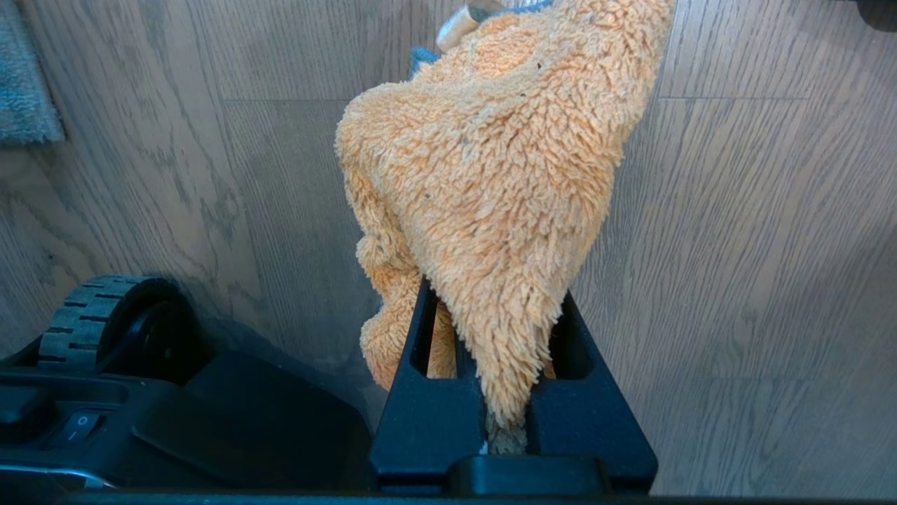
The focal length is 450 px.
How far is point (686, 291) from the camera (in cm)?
47.4
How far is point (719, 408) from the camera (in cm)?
54.4
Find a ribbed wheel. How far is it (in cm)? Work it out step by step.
Pixel: (104, 304)
Edges: (73, 290), (118, 338)
Span in the image = √((118 - 73)² + (338 - 290)²) = 66 px
Physical span ≈ 5.9 cm
Depth = focal length · physical span / span in the image = 450 · 5.9 / 66 = 40.2 cm
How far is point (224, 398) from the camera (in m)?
0.445
